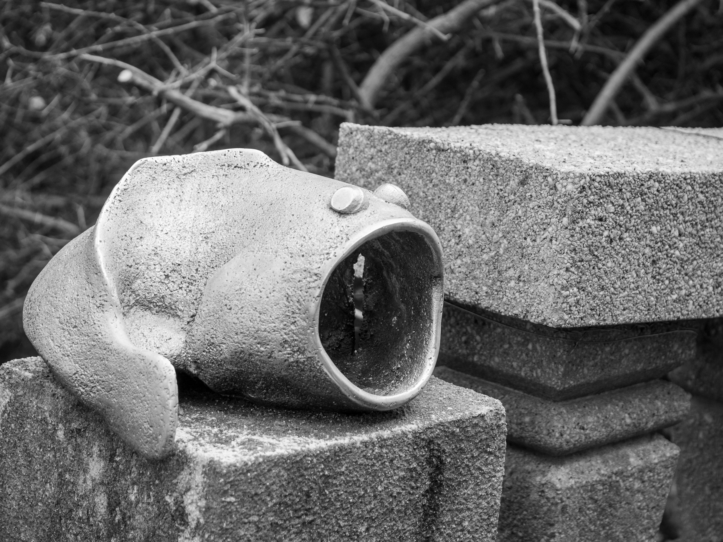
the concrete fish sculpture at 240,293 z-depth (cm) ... 108.5
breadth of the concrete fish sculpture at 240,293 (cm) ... 21.3
